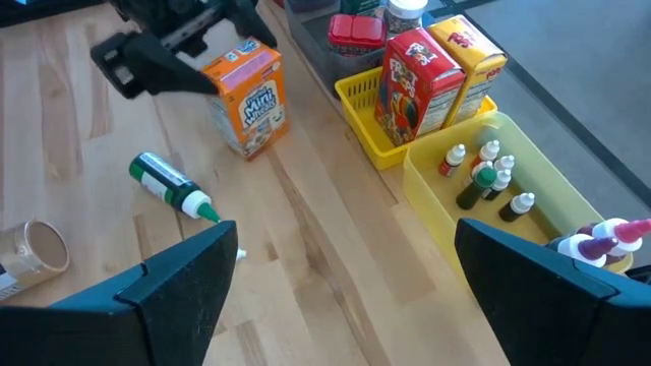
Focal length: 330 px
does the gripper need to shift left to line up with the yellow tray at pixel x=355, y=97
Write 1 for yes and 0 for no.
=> 0
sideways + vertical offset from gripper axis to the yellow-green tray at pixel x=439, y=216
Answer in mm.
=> The gripper should go 97 millimeters right and 82 millimeters down.
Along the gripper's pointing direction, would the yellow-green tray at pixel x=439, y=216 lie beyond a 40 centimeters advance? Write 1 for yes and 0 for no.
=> 0
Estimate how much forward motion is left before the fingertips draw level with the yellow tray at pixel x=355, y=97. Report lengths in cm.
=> Roughly 32.2 centimeters.
